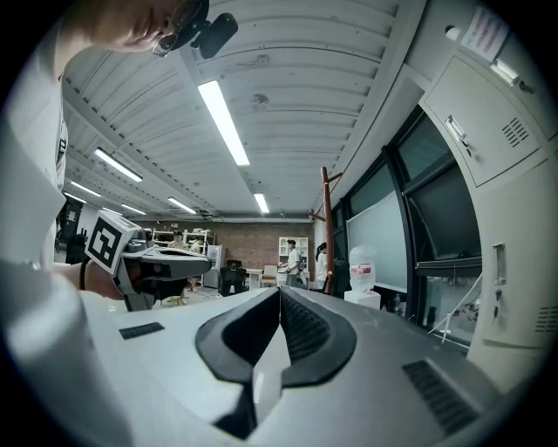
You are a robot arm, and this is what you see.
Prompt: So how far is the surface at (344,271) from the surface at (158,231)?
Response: 21.9 ft

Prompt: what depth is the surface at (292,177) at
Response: 9.3 ft

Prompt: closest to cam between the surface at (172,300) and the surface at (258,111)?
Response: the surface at (258,111)

